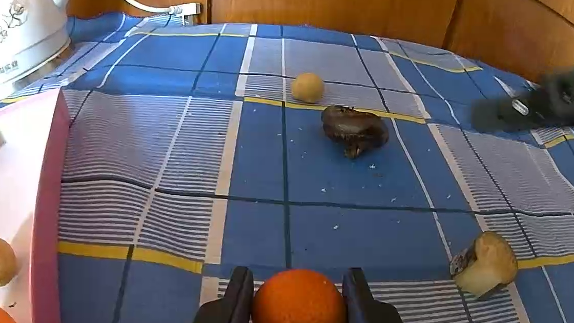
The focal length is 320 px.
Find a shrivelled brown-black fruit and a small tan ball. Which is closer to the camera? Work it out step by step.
Shrivelled brown-black fruit: pixel (354, 130), depth ≈ 19.9 cm
Small tan ball: pixel (308, 88), depth ≈ 25.0 cm
Comparison: 19.9 < 25.0
Closer to the camera: shrivelled brown-black fruit
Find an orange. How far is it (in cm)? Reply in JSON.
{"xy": [298, 317], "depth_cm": 9.6}
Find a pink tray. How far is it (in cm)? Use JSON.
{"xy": [49, 206], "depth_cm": 12.8}
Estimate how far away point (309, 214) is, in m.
0.18
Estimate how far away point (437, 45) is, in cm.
45.8
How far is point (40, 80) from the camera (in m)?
0.25
